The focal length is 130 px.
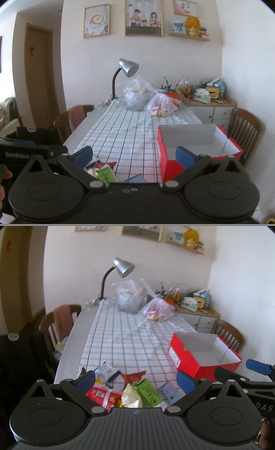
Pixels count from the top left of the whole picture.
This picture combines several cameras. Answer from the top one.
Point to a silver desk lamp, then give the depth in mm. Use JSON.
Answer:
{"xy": [128, 69], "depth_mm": 950}

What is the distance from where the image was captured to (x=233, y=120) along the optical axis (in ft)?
3.309

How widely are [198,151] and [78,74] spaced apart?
132.3 cm

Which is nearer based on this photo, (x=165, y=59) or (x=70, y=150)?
(x=70, y=150)

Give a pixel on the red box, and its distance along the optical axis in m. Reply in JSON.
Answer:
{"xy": [194, 143], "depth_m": 0.530}

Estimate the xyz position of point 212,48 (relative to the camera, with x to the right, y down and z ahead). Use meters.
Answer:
(0.883, -0.787, 1.119)

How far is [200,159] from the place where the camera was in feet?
0.270

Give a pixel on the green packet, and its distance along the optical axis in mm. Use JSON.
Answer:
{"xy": [104, 176], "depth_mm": 327}

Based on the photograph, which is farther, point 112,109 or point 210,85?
point 210,85

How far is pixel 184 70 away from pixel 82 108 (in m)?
1.092

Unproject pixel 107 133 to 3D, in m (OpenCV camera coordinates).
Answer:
(-0.152, 0.085, 0.674)

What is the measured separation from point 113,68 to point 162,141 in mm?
1055

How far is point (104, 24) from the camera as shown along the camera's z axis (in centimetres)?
102.9

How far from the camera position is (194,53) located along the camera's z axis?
1160 millimetres

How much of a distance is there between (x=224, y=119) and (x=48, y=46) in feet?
11.017

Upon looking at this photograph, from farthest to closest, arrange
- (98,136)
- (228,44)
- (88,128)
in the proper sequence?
(228,44) → (88,128) → (98,136)

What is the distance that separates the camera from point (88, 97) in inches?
52.96

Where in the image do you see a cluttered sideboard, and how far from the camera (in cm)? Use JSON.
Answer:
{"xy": [210, 103], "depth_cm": 106.5}

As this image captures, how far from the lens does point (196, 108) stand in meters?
1.032

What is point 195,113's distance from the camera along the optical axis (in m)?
1.049

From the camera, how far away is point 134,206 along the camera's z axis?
43mm
